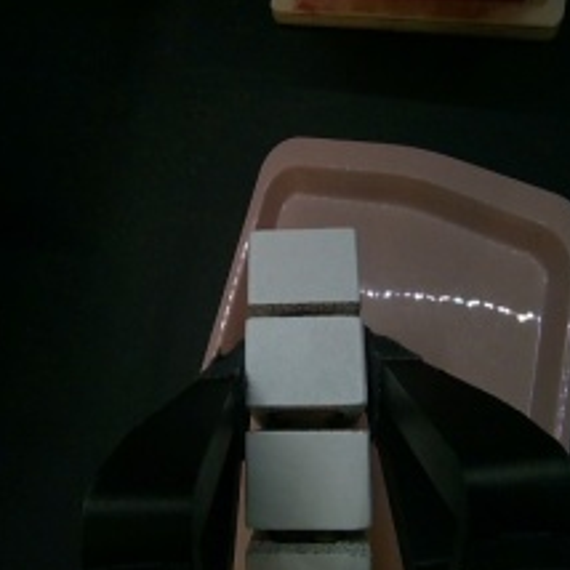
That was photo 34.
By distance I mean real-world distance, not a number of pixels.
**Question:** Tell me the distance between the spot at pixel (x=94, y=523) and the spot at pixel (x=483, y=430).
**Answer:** 2.9 inches.

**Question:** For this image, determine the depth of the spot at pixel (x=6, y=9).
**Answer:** 12.3 inches.

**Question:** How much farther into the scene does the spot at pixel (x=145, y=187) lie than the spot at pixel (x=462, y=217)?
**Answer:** 1.9 inches.

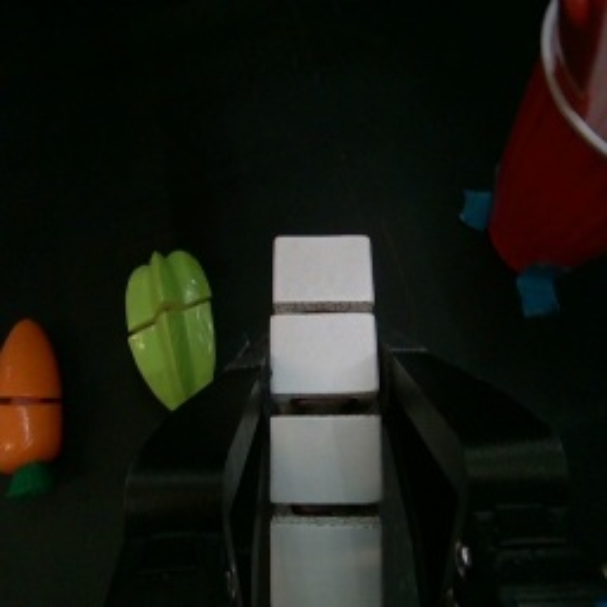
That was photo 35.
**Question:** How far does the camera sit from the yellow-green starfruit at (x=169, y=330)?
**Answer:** 7.9 inches.

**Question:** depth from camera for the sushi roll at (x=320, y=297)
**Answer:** 4.8 inches.

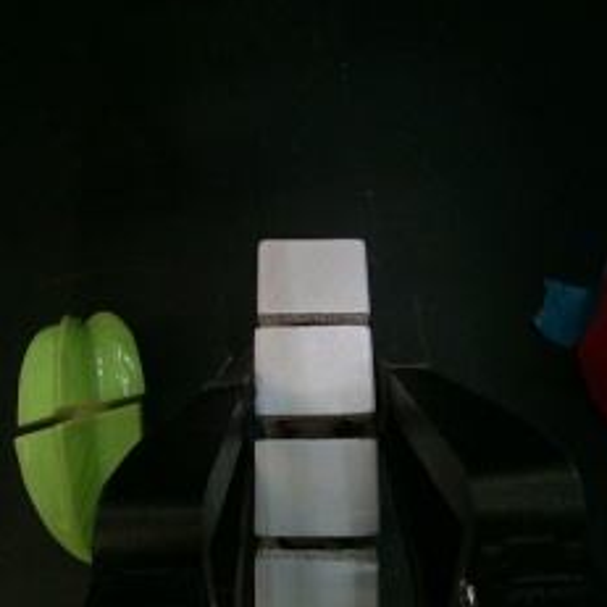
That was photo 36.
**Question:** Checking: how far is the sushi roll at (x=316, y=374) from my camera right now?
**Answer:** 4.5 inches.

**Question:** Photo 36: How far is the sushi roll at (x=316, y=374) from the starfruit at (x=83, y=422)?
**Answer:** 3.6 inches.

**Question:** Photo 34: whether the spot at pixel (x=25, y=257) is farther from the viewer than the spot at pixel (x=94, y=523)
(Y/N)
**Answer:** Y.

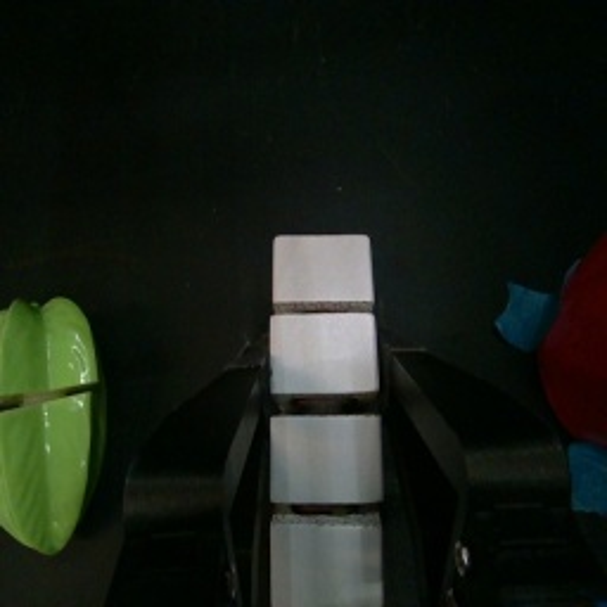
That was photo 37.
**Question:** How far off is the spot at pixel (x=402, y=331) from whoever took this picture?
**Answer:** 6.5 inches.

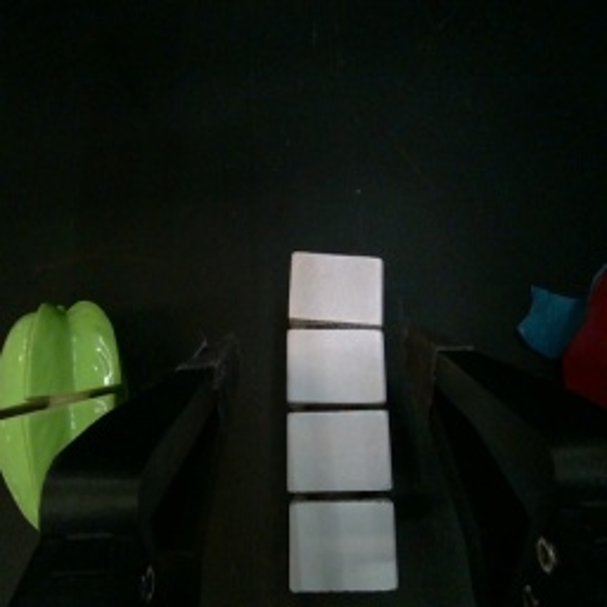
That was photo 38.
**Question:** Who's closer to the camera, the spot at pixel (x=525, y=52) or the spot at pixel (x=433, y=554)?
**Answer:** The spot at pixel (x=433, y=554).

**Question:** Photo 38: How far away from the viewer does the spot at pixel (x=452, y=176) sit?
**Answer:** 7.2 inches.

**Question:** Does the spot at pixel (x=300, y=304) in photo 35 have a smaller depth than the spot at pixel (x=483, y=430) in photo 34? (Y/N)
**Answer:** N.

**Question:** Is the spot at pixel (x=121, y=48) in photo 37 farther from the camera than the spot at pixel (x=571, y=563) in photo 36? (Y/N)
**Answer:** Y.

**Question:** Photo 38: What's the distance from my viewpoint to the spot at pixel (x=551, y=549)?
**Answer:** 2.9 inches.

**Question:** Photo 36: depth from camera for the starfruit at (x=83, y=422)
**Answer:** 5.8 inches.

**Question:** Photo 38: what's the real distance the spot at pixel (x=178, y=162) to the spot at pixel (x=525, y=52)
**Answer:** 7.5 inches.

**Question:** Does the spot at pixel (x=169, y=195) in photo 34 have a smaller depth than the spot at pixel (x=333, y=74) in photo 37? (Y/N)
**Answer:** N.

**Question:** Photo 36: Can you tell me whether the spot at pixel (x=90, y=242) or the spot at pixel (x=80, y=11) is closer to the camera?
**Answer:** The spot at pixel (x=90, y=242).

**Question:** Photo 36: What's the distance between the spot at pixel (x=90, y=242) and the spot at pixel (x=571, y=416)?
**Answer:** 8.8 inches.

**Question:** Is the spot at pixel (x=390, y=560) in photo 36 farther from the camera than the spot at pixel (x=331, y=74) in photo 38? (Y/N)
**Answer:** N.

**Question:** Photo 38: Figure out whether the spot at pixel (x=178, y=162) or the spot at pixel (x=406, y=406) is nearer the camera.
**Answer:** The spot at pixel (x=406, y=406).

